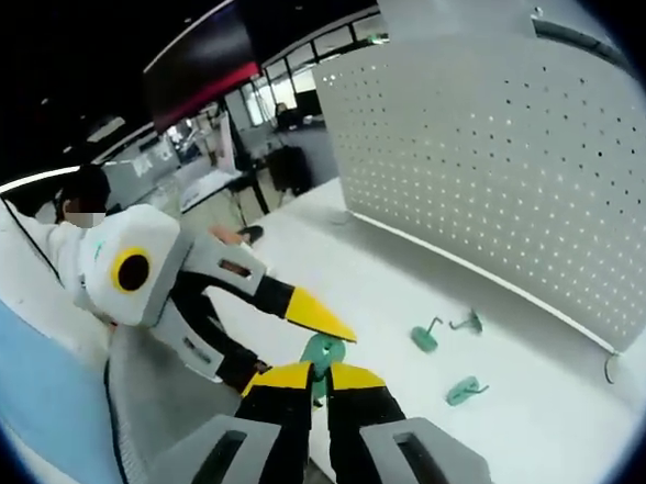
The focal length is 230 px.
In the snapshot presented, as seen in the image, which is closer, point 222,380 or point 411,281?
point 222,380

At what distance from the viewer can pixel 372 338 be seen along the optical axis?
30.4 cm

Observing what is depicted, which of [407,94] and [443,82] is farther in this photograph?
[407,94]

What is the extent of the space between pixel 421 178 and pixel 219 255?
0.335 m

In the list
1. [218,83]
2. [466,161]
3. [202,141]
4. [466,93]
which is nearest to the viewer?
[466,93]

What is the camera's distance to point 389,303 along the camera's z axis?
347 mm

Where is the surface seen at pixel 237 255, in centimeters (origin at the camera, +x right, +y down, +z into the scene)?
(-5.6, 0.8, 14.5)

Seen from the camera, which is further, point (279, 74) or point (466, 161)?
point (279, 74)

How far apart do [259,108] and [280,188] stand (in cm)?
334.8

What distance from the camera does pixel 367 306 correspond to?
352 millimetres

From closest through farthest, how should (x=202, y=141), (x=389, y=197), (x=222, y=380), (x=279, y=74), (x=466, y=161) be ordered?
(x=222, y=380), (x=466, y=161), (x=389, y=197), (x=202, y=141), (x=279, y=74)

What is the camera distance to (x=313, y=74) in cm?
39.8

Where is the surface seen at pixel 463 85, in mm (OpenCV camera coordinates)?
(178, -203, 205)

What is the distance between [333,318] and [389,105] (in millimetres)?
342

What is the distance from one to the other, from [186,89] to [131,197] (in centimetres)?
517.1

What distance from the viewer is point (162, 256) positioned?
11.6 centimetres

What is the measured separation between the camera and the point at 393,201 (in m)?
0.440

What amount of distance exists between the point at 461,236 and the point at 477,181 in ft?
0.347

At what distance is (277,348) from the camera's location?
1.066 feet

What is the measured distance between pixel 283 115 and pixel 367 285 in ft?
9.770

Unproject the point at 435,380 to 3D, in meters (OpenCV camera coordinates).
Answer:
(0.142, 0.170, 0.228)

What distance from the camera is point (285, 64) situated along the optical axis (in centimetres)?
401.0

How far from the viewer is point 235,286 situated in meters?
0.139
